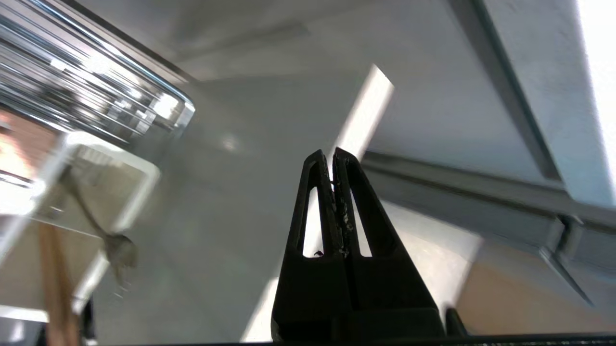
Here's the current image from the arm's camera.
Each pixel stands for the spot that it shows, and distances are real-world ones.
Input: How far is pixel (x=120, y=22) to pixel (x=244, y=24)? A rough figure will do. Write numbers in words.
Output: thirty-two centimetres
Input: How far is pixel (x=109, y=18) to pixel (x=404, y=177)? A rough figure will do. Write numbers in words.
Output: sixty centimetres
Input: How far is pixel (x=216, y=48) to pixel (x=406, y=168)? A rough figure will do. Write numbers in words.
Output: thirty-eight centimetres
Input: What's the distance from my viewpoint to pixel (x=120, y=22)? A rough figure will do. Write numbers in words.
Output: fifty-five centimetres
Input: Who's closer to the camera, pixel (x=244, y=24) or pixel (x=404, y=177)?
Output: pixel (x=244, y=24)
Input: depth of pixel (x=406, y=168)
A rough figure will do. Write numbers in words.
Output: fifty-seven centimetres
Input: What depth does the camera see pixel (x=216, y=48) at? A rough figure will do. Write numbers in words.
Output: forty-eight centimetres
